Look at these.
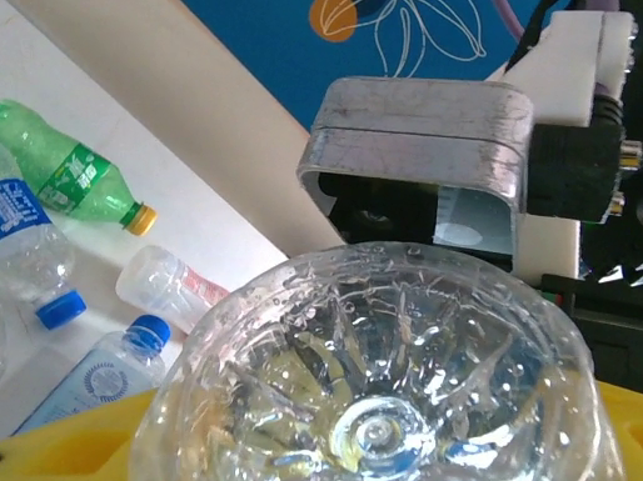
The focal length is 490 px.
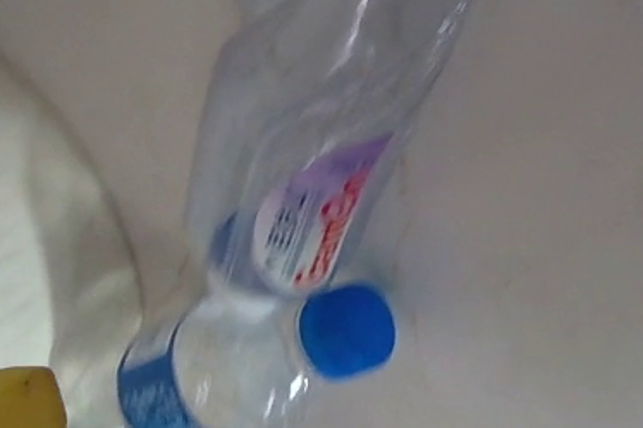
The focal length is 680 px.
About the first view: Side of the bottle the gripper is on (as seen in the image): right
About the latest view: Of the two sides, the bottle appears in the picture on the left.
